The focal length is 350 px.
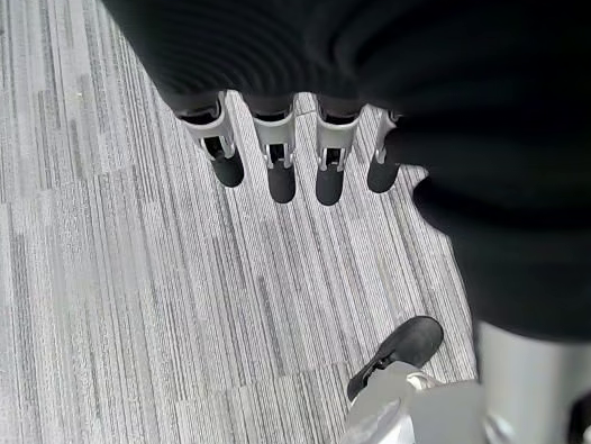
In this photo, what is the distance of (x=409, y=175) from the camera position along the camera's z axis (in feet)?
1.914

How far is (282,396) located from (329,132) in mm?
503

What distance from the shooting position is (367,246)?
0.569 m

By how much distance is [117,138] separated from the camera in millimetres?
687

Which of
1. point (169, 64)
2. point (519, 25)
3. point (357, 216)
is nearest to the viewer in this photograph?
point (519, 25)

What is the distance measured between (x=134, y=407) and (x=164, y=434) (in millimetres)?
68

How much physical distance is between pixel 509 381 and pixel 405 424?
163 millimetres

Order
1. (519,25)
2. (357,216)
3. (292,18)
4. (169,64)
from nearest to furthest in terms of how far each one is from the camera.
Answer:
1. (519,25)
2. (292,18)
3. (169,64)
4. (357,216)

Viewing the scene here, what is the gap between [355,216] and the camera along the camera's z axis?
0.584 metres

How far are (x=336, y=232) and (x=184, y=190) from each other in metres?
0.281

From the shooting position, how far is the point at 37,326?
62.9cm

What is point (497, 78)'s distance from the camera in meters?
0.048

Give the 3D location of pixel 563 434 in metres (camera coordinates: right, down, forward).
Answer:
(0.058, 0.046, 0.069)

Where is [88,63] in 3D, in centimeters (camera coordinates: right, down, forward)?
(-39.4, -29.9, 72.8)

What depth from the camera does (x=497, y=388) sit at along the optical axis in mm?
76

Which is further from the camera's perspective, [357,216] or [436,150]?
[357,216]

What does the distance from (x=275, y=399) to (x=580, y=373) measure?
21.60 inches

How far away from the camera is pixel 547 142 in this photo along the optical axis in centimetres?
4.6

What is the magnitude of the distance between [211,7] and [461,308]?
55.7 centimetres

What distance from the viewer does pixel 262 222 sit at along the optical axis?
2.000 ft

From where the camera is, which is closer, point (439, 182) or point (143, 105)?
point (439, 182)

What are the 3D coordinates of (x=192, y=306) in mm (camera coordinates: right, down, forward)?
(-174, 144, 596)

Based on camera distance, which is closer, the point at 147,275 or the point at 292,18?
the point at 292,18
